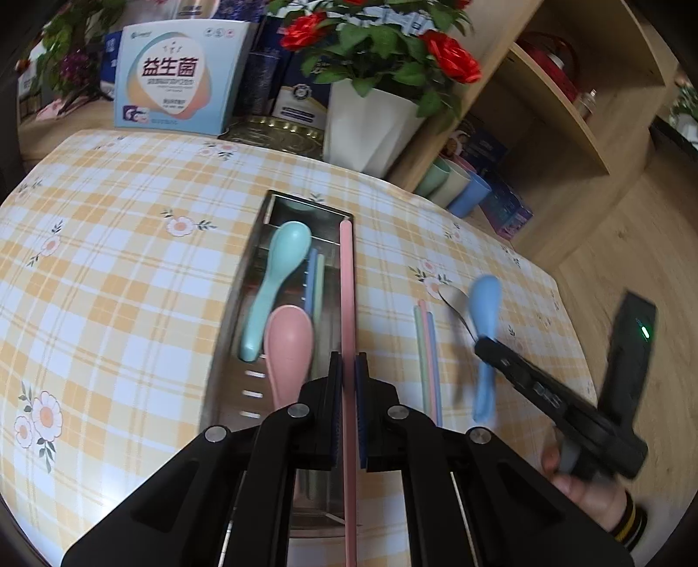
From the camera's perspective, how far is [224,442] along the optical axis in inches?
2.44

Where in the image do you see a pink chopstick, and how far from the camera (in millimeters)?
[346, 284], 138 millimeters

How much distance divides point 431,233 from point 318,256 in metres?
0.230

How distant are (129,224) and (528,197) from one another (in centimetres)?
86.2

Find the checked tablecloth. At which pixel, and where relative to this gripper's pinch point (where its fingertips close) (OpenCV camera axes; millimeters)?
(130,271), offset (-193, -52, 51)

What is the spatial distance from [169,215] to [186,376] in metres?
0.175

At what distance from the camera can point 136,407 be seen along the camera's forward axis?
0.130 m

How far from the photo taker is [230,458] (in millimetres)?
61

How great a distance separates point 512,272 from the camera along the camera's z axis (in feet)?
1.607

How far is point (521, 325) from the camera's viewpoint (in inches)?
15.14

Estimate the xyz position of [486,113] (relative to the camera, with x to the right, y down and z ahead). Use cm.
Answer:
(40.3, -51.2, 57.7)

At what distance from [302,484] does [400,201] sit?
0.404m

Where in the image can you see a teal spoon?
[279,279]

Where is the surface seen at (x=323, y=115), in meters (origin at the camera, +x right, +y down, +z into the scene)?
(-0.059, -0.423, 0.552)

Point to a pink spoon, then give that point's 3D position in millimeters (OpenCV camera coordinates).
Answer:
(287, 344), at (-45, 41, 196)

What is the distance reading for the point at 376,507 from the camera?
0.503 ft

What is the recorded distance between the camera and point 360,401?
88 millimetres

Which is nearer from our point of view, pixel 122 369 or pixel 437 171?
pixel 122 369

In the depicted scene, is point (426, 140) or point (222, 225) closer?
point (222, 225)

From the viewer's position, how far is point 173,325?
17.8 cm

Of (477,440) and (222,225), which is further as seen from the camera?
(222,225)

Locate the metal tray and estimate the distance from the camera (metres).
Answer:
(227, 331), 0.158 metres
